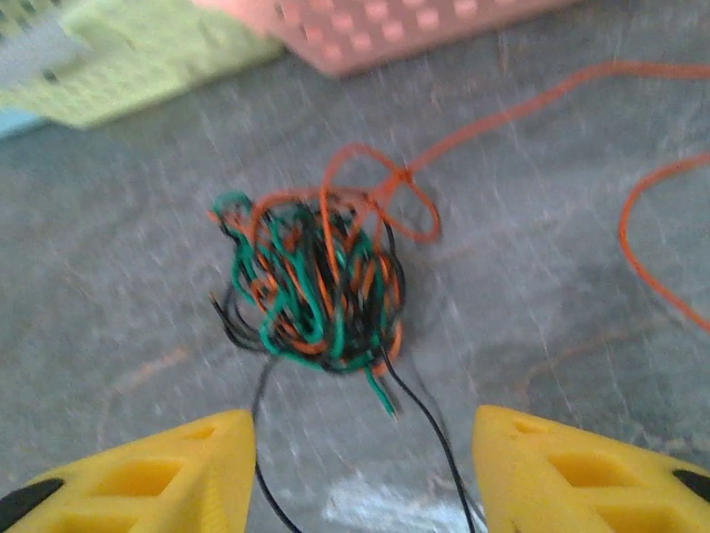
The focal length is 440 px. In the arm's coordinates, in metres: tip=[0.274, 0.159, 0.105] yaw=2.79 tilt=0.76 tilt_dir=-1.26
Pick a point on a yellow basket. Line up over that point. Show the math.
Yellow basket: pixel (149, 49)
Spot straight below the gripper: (475, 375)
Offset right in the picture ≈ -0.142 m
Offset up in the picture ≈ 0.155 m
Picture right, in the arm's axes = (cos(yaw), sin(yaw)) = (cos(2.79), sin(2.79)) = (-0.939, 0.344)
Picture up, in the arm's axes = (-sin(yaw), cos(yaw)) = (-0.344, -0.939)
Move = offset right × picture right + offset up × picture up = -0.142 × (-0.939, 0.344) + 0.155 × (-0.344, -0.939) = (0.080, -0.194) m
Target = tip + move = (0.274, 0.159) + (0.080, -0.194) = (0.354, -0.035) m
Distance to move = √(0.080² + (-0.194)²) = 0.210 m
Lined up already (within 0.02 m)? 0.210 ≥ 0.02, so no
